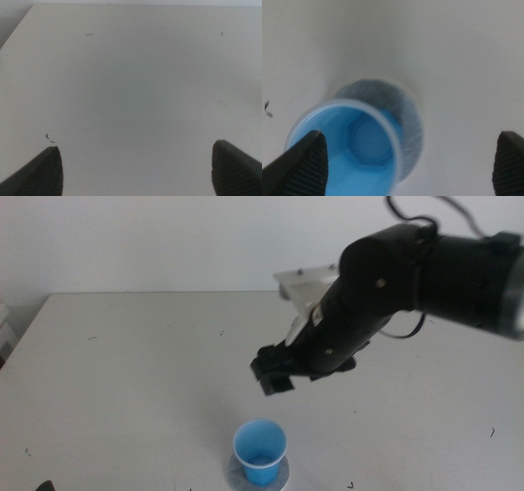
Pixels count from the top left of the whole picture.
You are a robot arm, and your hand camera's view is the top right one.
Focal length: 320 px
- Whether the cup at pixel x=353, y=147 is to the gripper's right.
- No
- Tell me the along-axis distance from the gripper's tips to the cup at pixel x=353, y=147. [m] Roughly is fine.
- 0.12 meters
